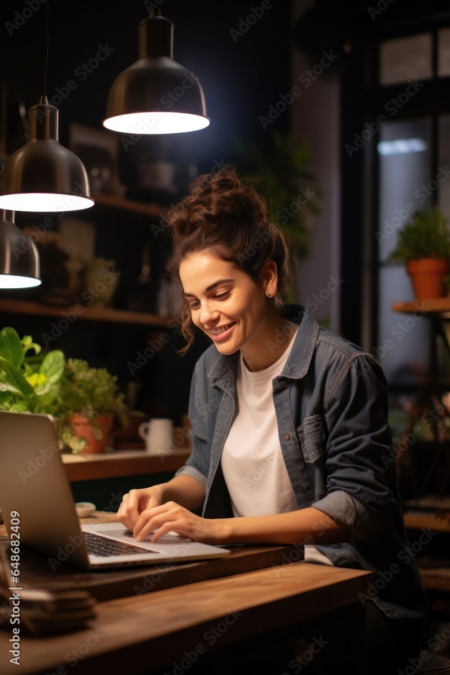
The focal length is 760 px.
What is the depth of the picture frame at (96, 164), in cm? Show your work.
Opposite edges: (83, 125), (94, 194)
Physical span ≈ 36.3 cm
Span in the image = √((94 - 83)² + (194 - 125)²) = 70 px
Distance from the camera = focal length × physical span / span in the image = 760 × 36.3 / 70 = 394.1 cm
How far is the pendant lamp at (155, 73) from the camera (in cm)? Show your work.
Opposite edges: (153, 10), (153, 134)
Physical span ≈ 27.6 cm
Span in the image = 134 - 10 = 124 px
Distance from the camera = focal length × physical span / span in the image = 760 × 27.6 / 124 = 169.2 cm
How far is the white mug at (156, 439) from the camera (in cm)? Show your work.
Opposite edges: (156, 418), (156, 455)
Physical span ≈ 16.3 cm
Span in the image = 455 - 418 = 37 px
Distance from the camera = focal length × physical span / span in the image = 760 × 16.3 / 37 = 334.8 cm
